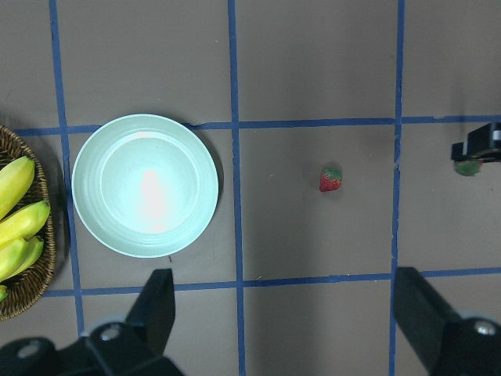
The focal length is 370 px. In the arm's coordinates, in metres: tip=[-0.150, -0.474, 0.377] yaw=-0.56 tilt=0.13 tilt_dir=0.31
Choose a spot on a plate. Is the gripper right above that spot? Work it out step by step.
Plate: at (145, 175)
Going straight down, the gripper lands at: (248, 186)
Offset right in the picture ≈ -0.144 m
Offset up in the picture ≈ 0.019 m
Picture right, in the arm's axes = (cos(yaw), sin(yaw)) = (cos(-0.56), sin(-0.56)) = (0.847, -0.531)
Picture up, in the arm's axes = (-sin(yaw), cos(yaw)) = (0.531, 0.847)
Move = offset right × picture right + offset up × picture up = -0.144 × (0.847, -0.531) + 0.019 × (0.531, 0.847) = (-0.112, 0.093) m
Goal = tip + move = (-0.150, -0.474) + (-0.112, 0.093) = (-0.262, -0.381) m
Distance to move = √((-0.112)² + 0.093²) = 0.146 m
Lined up (within 0.02 m)? 0.146 ≥ 0.02, so no
